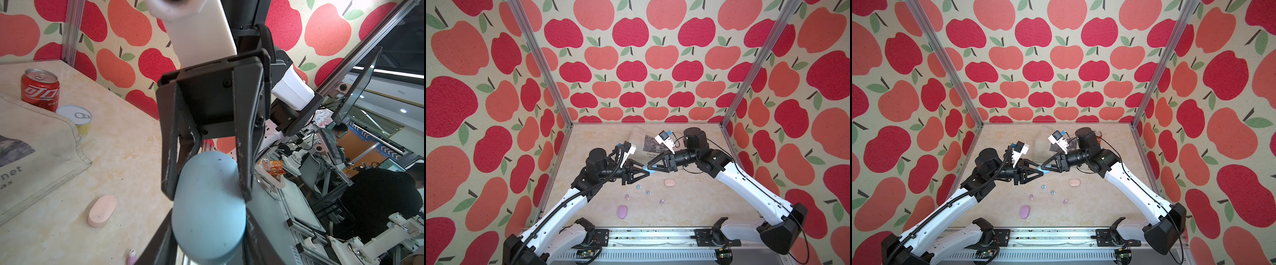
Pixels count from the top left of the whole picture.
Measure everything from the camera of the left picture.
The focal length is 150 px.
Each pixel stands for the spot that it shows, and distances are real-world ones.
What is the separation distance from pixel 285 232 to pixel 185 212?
0.786m

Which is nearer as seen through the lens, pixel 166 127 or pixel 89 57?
pixel 166 127

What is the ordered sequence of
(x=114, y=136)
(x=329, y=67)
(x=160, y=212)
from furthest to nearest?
(x=329, y=67) > (x=114, y=136) > (x=160, y=212)

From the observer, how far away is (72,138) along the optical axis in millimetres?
360

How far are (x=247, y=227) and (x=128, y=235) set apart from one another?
37.3cm

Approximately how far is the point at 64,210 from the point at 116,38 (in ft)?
2.089

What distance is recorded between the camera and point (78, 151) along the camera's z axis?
0.384 metres

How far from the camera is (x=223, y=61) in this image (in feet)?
0.361

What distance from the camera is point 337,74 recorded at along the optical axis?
2.019ft

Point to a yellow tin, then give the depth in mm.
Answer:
[75,119], 395 mm

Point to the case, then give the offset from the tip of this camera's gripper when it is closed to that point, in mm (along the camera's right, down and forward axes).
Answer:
[208,206], offset (-1, -15, -21)

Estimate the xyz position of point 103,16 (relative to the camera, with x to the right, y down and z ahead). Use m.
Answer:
(-0.440, -0.440, 0.616)

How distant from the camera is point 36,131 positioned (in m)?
0.307

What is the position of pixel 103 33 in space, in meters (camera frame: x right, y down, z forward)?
(-0.459, -0.390, 0.641)

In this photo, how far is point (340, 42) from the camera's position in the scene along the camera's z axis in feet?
1.922

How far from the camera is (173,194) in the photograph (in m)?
0.088

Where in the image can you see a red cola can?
(41, 90)

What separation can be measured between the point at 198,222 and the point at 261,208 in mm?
726

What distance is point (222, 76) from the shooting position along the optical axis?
4.22 inches

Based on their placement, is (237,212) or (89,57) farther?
(89,57)
